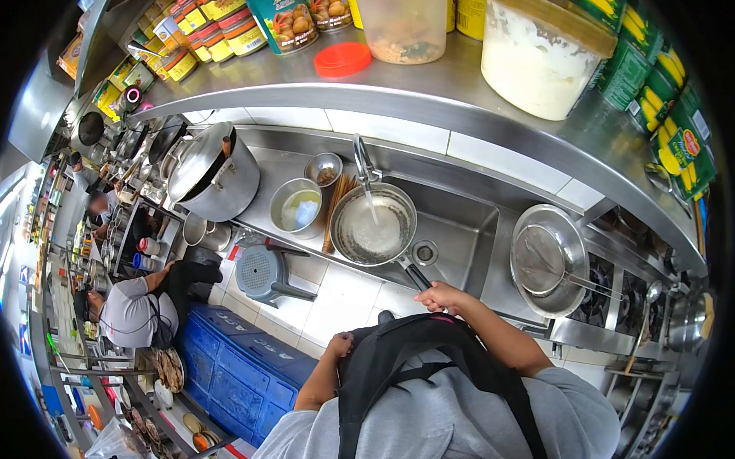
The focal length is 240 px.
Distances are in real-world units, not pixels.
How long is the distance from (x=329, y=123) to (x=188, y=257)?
190.6 centimetres

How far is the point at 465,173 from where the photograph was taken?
726 millimetres

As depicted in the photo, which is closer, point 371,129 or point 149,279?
point 371,129

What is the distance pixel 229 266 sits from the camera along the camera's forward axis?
68.12 inches

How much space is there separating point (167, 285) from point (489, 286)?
1.712 m

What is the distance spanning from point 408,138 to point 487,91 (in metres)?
0.571

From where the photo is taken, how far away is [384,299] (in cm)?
150.3

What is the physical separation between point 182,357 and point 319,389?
121.1 centimetres

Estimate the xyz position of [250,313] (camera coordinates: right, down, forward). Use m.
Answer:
(-0.895, 0.639, 1.594)

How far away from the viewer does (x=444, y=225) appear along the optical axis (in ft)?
3.435

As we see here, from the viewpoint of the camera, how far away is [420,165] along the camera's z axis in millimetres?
790

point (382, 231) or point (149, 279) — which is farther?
point (149, 279)

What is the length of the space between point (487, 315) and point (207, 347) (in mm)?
1398

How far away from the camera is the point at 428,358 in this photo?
0.352 m

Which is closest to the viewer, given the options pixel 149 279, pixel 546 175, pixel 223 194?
pixel 546 175

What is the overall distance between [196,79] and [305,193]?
578mm

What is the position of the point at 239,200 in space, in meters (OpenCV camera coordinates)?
(-0.507, -0.118, 0.848)

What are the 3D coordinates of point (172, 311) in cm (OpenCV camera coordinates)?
(-110.1, 46.0, 95.4)

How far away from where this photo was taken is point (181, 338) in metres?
1.015

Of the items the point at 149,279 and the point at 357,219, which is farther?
the point at 149,279

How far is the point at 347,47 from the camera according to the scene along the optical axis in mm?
210

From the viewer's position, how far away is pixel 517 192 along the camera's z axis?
66.9 cm

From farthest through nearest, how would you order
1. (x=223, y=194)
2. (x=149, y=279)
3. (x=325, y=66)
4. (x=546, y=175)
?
(x=149, y=279), (x=223, y=194), (x=546, y=175), (x=325, y=66)
